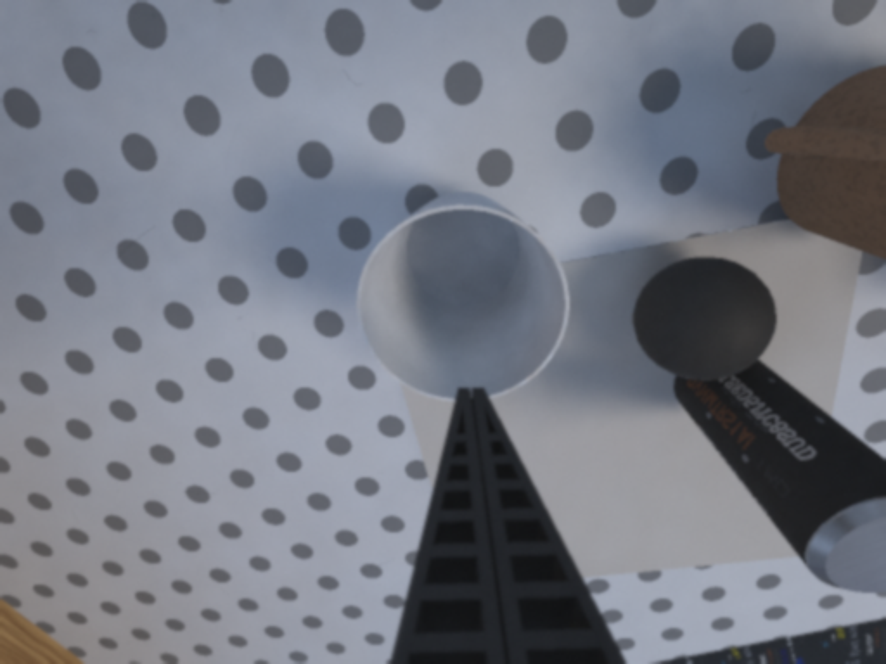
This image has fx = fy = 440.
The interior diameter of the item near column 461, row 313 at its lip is 8.2cm.
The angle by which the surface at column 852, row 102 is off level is 88 degrees.
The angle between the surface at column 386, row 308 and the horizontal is 86 degrees.
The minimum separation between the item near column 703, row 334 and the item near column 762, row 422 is 0.8cm.
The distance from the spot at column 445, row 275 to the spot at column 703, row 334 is 14.1cm.
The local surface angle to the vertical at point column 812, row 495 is 0 degrees.
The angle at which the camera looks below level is 65 degrees.
